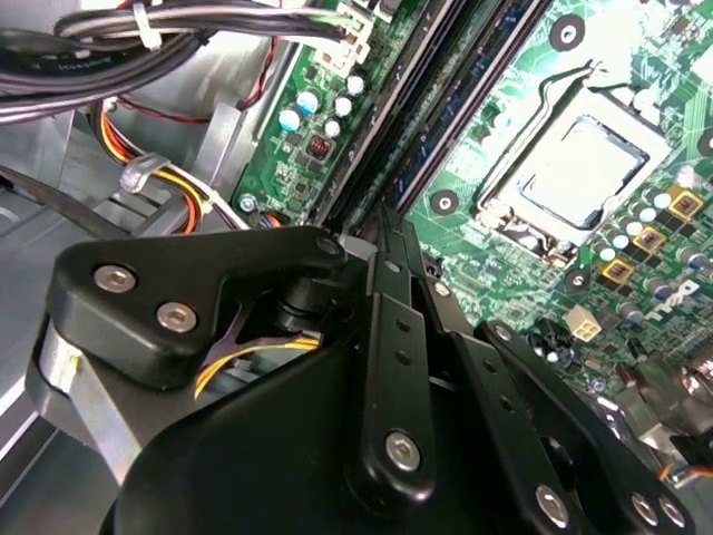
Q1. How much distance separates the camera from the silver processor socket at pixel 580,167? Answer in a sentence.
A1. The camera is 0.174 m from the silver processor socket at pixel 580,167.

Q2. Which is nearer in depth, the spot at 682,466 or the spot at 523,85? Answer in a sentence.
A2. The spot at 523,85 is closer.

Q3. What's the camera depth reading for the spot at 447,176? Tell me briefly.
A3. Maybe 0.185 m.

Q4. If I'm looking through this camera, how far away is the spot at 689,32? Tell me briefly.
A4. 0.153 m or so.

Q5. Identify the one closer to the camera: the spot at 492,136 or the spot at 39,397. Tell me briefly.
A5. The spot at 39,397, it seems.

